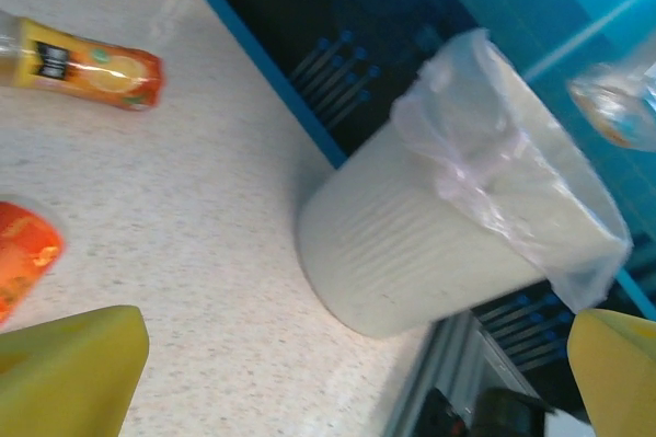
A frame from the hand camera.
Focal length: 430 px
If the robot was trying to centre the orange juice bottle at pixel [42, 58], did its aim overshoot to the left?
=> No.
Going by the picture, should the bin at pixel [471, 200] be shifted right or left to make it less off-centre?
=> Left.
